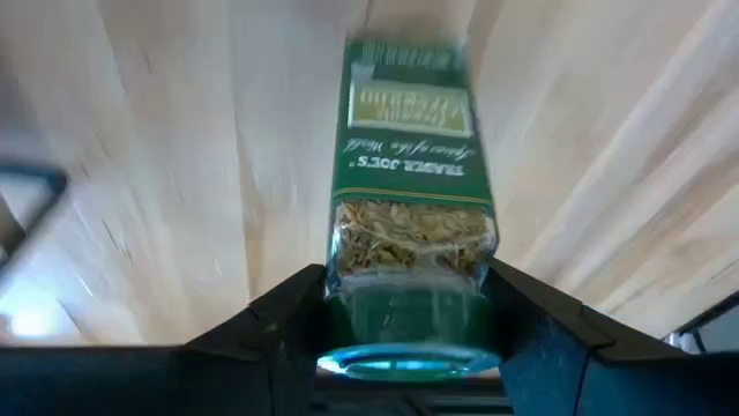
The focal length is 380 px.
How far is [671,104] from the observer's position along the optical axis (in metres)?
0.165

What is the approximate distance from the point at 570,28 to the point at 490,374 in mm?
350

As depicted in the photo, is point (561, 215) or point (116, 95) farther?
point (561, 215)

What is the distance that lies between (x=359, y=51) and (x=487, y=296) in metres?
0.083

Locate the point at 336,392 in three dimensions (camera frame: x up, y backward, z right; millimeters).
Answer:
(-178, -365, -35)

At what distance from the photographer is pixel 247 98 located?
0.156 metres

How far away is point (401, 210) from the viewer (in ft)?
0.287

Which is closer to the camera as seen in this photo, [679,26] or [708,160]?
[679,26]

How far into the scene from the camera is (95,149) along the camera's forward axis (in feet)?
0.558

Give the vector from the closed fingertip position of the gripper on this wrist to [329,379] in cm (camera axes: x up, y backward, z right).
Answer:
(-14.7, -25.7, -5.2)

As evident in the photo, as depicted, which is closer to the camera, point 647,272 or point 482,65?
point 482,65

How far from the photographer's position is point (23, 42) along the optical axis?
0.446ft

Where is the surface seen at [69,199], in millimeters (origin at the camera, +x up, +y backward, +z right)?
(6, -191, -156)

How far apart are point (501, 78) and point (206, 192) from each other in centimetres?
15.1

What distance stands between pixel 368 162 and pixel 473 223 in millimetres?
29

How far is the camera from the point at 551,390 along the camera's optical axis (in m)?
0.068

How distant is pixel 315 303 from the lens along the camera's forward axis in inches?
3.22

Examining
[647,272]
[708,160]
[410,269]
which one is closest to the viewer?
[410,269]

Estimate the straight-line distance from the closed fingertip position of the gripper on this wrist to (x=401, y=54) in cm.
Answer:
6.9

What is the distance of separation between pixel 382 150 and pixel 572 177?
5.55 inches

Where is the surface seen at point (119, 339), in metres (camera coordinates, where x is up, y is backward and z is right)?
(-0.104, -0.300, -0.205)

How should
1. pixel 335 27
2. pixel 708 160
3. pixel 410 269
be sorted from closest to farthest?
pixel 410 269 < pixel 335 27 < pixel 708 160

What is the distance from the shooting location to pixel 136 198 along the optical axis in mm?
192

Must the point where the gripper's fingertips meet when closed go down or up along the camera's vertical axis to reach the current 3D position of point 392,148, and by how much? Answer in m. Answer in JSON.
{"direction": "up", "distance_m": 0.035}

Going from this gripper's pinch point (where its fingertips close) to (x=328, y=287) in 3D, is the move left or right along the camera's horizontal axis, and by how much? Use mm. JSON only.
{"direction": "left", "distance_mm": 20}

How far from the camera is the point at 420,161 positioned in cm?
9.5

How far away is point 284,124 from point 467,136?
3.63 inches
